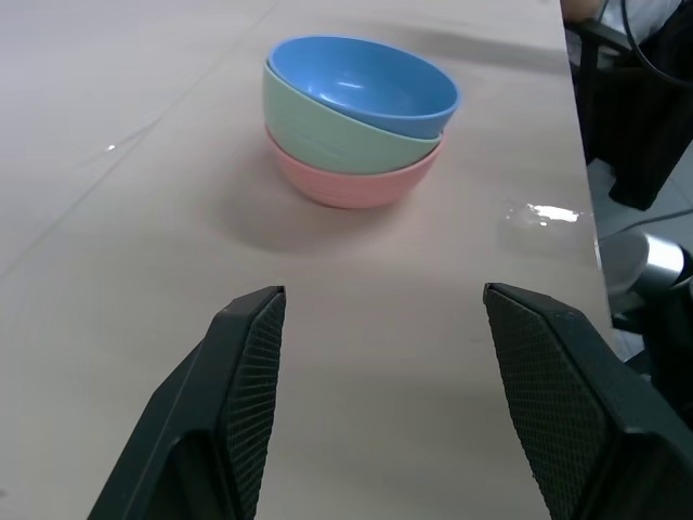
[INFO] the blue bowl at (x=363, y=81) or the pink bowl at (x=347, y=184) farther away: blue bowl
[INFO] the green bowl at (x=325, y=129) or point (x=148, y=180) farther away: point (x=148, y=180)
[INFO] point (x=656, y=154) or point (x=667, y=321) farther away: point (x=656, y=154)
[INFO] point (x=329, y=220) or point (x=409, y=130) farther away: point (x=329, y=220)
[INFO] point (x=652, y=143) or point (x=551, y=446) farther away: point (x=652, y=143)
